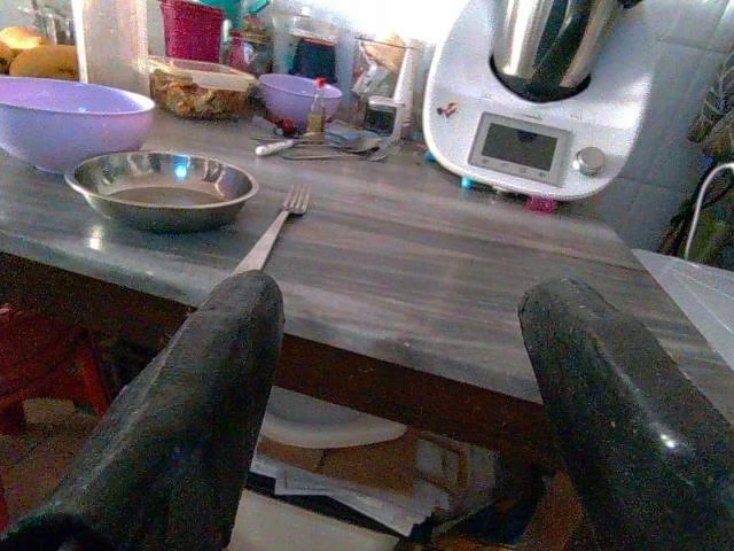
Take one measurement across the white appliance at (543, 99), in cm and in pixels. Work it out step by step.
Physical size ≈ 29.1 cm
Endpoints: (426, 96), (646, 103)
Size in the image = √((646 − 426)² + (103 − 96)²) = 220 px
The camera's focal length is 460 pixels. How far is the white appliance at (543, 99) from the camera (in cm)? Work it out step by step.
Depth = focal length × physical size / size in the image = 460 × 29.1 / 220 = 60.8 cm
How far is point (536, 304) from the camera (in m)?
0.10
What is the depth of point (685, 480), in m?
0.06
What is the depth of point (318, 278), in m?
0.33
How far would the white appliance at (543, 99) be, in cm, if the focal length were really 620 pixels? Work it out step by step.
Depth = focal length × physical size / size in the image = 620 × 29.1 / 220 = 82.0 cm
